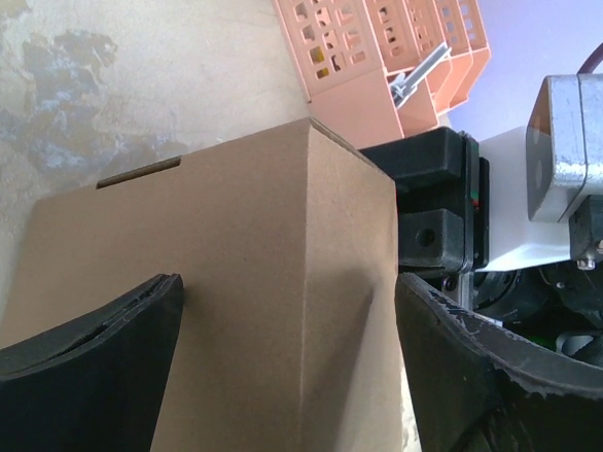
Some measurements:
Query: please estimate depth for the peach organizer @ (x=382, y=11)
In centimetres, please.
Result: 46.5
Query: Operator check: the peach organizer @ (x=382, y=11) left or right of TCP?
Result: right
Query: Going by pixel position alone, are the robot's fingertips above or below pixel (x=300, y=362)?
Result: above
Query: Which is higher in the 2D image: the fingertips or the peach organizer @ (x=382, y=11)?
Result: the peach organizer @ (x=382, y=11)
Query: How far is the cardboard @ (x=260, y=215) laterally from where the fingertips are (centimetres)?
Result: left by 0.8
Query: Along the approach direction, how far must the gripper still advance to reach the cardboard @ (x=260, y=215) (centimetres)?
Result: 1.0
